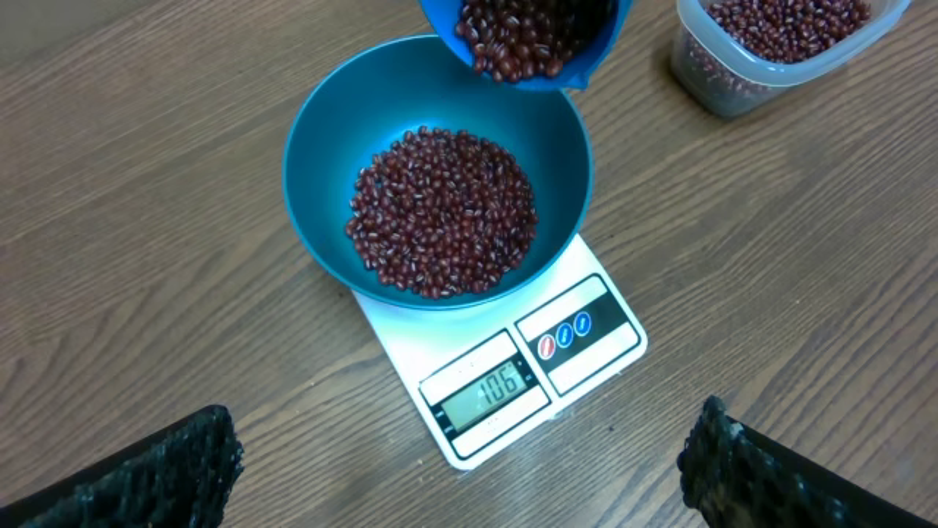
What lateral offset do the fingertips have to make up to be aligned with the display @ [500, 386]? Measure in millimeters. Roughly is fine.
right by 19 mm
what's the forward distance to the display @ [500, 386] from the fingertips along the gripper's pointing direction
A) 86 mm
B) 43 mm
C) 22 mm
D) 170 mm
D) 170 mm
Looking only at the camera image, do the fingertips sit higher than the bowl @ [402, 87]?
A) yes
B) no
B) no
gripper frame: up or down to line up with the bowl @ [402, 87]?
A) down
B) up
B) up
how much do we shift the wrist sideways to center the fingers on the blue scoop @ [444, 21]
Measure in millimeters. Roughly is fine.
left by 11 mm
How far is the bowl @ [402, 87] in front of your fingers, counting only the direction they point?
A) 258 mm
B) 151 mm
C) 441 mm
A) 258 mm
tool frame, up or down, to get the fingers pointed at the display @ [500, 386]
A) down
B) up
A) down
